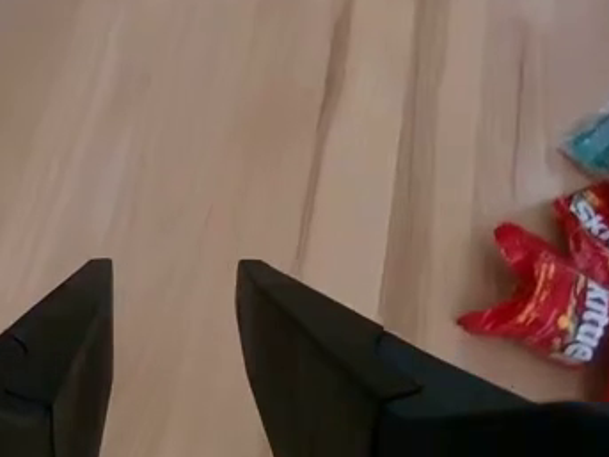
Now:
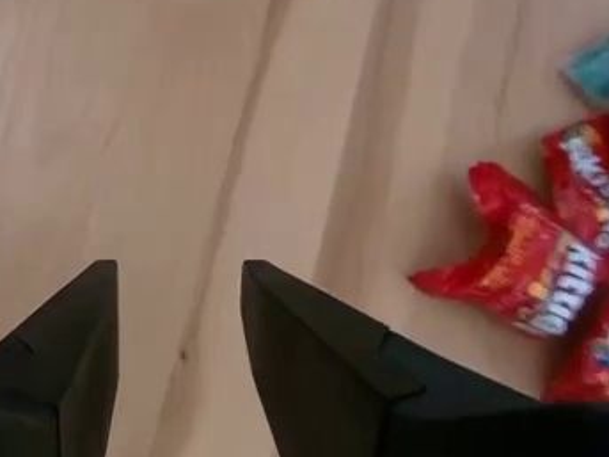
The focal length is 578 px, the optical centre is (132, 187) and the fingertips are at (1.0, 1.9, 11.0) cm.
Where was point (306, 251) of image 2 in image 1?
[369, 302]
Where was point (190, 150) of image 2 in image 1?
[269, 224]
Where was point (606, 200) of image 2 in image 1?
out of view
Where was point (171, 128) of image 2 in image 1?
[253, 209]
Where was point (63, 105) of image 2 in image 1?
[170, 194]
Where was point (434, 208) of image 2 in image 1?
[471, 264]
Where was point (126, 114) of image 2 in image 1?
[218, 199]
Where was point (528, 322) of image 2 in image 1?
[562, 352]
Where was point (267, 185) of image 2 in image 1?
[332, 250]
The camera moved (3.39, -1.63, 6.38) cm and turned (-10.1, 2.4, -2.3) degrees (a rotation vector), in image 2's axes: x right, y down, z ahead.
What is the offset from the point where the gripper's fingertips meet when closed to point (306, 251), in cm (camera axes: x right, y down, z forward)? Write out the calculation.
In image 1: (369, 302)
Lens distortion: small
Corrected for the turn = (369, 302) rotated by (10.1, -2.4, 2.3) degrees = (334, 206)
Shift in y = 206 − 251 = -45 px
Pixels from centre = 206 − 187 = 19 px
Depth = (focal length × move down − pixels from centre × move ahead) ÷ shift = (578 × (-1.63) − 19 × 6.38) ÷ (-45) = (-942.14 − 121.22) ÷ (-45) = -1063.36 ÷ (-45) = 23.6 cm
Right of the camera = (x − centre x) × depth ÷ focal length = (306 − 132) × 23.6 ÷ 578 = 7.1 cm
Down from the camera = (y − centre y) × depth ÷ focal length = (251 − 187) × 23.6 ÷ 578 = 2.6 cm
From the fingertips = (right, down, depth) − fingertips = (7.1, 2.6, 23.6) − (1.0, 1.9, 11.0) = (6.1, 0.7, 12.6) cm
Between the fingers? no
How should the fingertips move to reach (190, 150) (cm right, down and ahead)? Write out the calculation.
In image 1: (269, 224)
Lens distortion: small
Corrected for the turn = (269, 224) rotated by (10.1, -2.4, 2.3) degrees = (245, 127)
Shift in x = 245 − 190 = 55 px
Pixels from centre = 245 − 132 = 113 px
Depth = (focal length × move right − pixels from centre × move ahead) ÷ shift = (578 × 3.39 − 113 × 6.38) ÷ 55 = (1959.42 − 720.94) ÷ 55 = 1238.48 ÷ 55 = 22.5 cm
Right of the camera = (x − centre x) × depth ÷ focal length = (190 − 132) × 22.5 ÷ 578 = 2.3 cm
Down from the camera = (y − centre y) × depth ÷ focal length = (150 − 187) × 22.5 ÷ 578 = -1.4 cm
From the fingertips = (right, down, depth) − fingertips = (2.3, -1.4, 22.5) − (1.0, 1.9, 11.0) = (1.3, -3.3, 11.5) cm
Between the fingers? no
